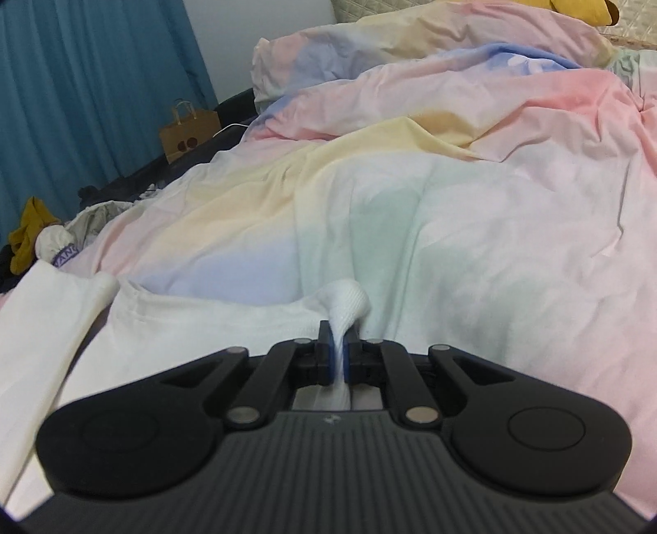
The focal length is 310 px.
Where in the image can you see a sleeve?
(45, 304)

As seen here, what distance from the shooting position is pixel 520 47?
0.30 meters

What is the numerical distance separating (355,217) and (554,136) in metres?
0.23

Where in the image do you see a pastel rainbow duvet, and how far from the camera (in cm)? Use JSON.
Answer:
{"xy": [451, 197], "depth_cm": 19.3}

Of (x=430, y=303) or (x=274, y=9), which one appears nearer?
(x=430, y=303)

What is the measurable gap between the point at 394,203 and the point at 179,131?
1.36 metres

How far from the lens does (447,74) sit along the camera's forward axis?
34.7cm

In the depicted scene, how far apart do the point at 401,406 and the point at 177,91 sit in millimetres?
1859

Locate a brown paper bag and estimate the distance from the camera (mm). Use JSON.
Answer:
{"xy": [189, 132], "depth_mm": 1216}

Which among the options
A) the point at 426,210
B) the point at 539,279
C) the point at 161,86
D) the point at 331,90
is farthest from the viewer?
the point at 161,86

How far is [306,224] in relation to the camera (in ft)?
0.81

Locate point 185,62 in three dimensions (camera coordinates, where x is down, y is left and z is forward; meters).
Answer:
(-1.127, 0.868, 1.360)

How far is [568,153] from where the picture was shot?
0.731ft

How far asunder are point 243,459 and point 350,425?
0.073 feet

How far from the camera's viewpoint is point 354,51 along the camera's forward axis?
0.54 m

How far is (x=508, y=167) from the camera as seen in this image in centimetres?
23.9

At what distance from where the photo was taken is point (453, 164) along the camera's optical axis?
9.42 inches

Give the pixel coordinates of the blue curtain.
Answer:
(90,95)

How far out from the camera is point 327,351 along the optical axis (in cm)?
9.7

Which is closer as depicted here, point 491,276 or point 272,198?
point 491,276

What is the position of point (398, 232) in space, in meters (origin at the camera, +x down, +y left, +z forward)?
(-0.014, -0.039, 0.183)

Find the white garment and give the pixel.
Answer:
(349, 302)
